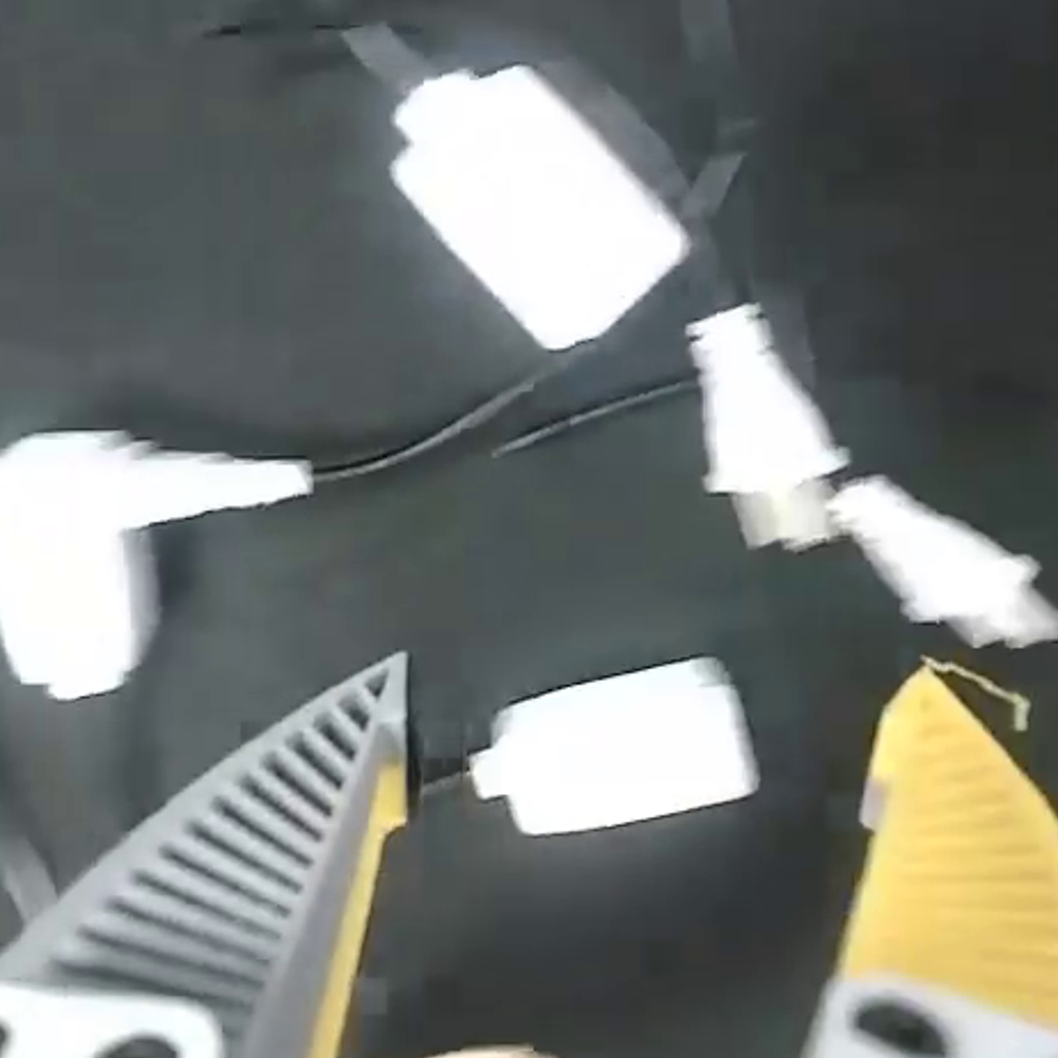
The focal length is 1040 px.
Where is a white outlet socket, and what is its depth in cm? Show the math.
Pixel: (617, 752)
Edges: (475, 782), (744, 722)
Span in pixels = sqrt((744 - 475)^2 + (782 - 722)^2) = 276 px
Actual span ≈ 6.8 cm
Depth = focal length * actual span / span in pixels = 1040 * 6.8 / 276 = 25.6 cm
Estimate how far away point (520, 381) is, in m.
0.232
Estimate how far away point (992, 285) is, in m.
0.228
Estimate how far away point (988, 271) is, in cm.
22.8
